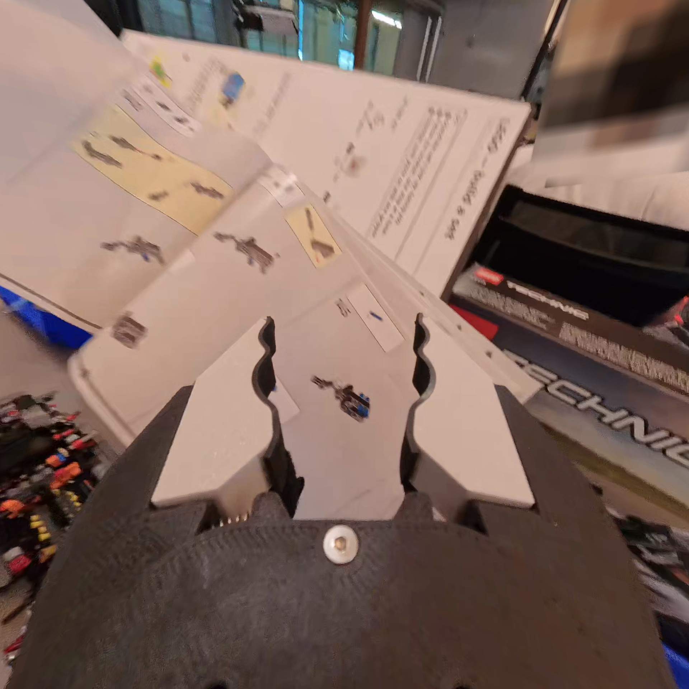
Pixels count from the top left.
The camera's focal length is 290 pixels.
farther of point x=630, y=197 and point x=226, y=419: Point x=630, y=197
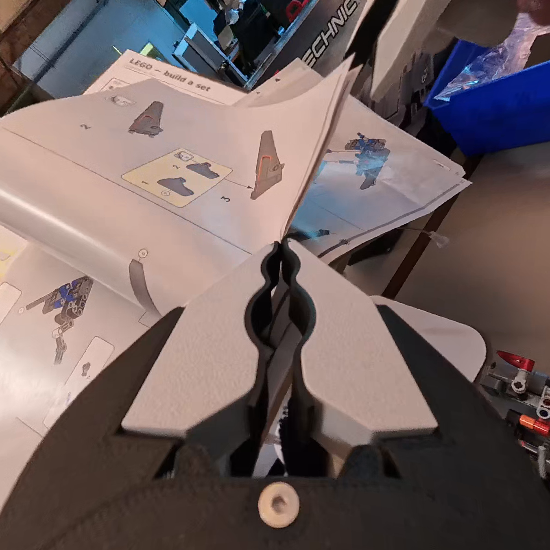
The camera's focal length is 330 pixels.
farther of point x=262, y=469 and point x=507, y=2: Point x=262, y=469
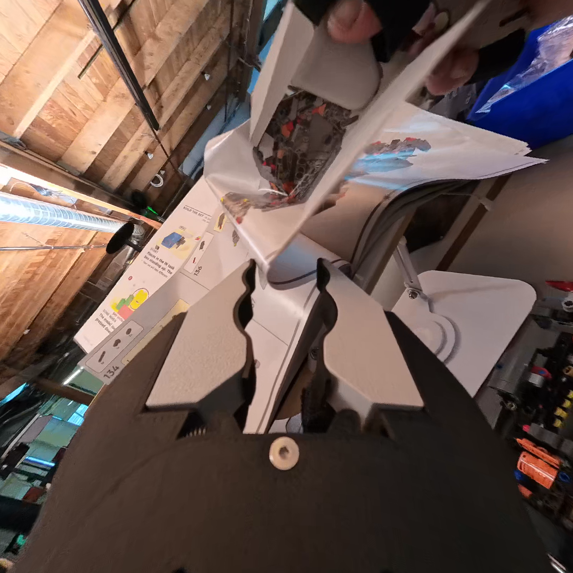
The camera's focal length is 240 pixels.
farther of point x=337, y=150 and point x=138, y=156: Point x=138, y=156
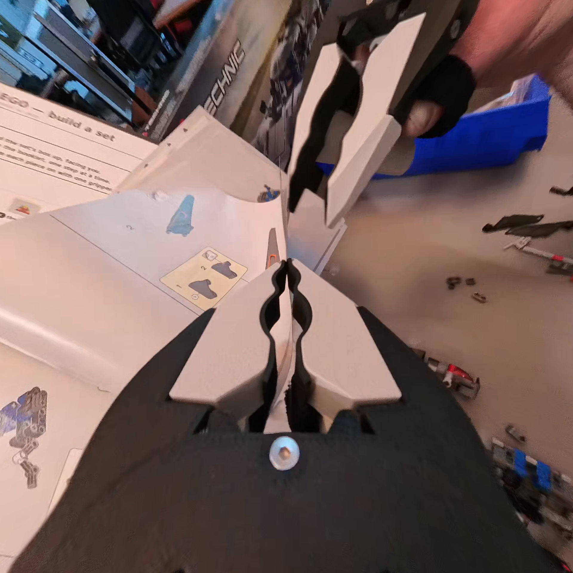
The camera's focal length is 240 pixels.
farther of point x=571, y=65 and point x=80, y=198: Point x=80, y=198
